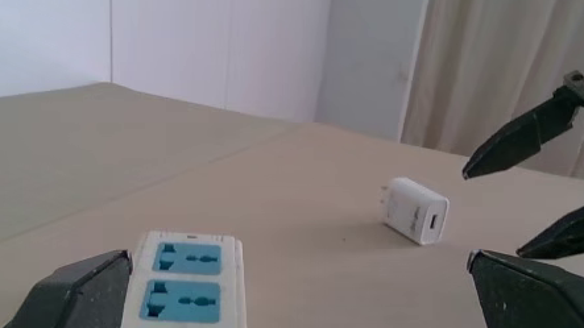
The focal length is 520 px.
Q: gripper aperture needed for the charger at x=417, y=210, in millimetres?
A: approx. 50 mm
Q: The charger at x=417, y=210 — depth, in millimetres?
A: approx. 384 mm
